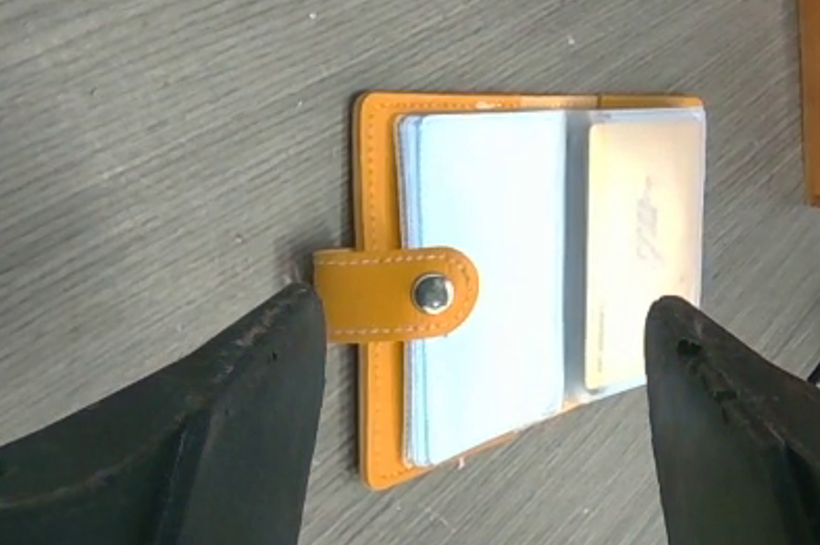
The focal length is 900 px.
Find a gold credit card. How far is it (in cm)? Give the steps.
Pixel: (646, 142)
Edge pixels: (640, 376), (646, 110)
Apparent size = √((646 - 640)² + (376 - 110)²) = 266 px
Actual size ≈ 8.9 cm
Depth = focal length · actual size / apparent size = 900 · 8.9 / 266 = 30.1 cm
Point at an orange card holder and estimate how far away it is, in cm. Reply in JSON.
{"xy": [381, 288], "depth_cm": 21.0}
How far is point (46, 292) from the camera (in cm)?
17.6
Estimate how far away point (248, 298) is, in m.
0.209
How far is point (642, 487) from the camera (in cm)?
34.1
